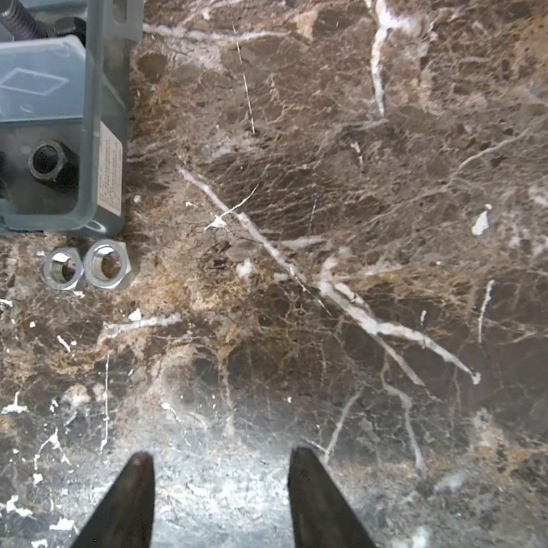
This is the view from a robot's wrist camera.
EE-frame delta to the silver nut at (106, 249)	Left by 6 centimeters, up by 2 centimeters, forward by 10 centimeters.
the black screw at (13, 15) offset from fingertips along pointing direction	14 centimeters.
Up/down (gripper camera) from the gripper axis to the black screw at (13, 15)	Up.
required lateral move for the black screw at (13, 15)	Left.
